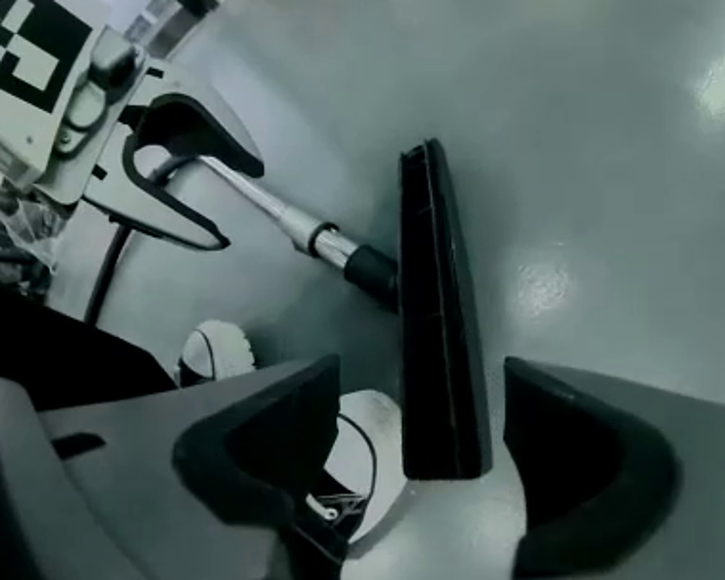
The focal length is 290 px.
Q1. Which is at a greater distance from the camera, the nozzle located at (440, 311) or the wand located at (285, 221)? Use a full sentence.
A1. Given the nozzle located at (440, 311) and the wand located at (285, 221), the farther one from the lens is the wand.

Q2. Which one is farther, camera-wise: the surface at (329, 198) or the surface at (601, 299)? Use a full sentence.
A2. In terms of distance to the camera, between the surface at (329, 198) and the surface at (601, 299) the larger belongs to the surface at (329, 198).

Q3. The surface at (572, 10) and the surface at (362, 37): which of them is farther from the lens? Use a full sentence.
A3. In this photo, of the surface at (572, 10) and the surface at (362, 37), the more distant one is the surface at (362, 37).

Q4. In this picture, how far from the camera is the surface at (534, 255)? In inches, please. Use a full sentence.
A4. Along the camera's viewing axis, the surface at (534, 255) is 8.9 inches out.

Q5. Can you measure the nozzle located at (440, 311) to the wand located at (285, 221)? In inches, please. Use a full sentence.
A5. From the nozzle located at (440, 311) to the wand located at (285, 221) it is 9.4 inches.

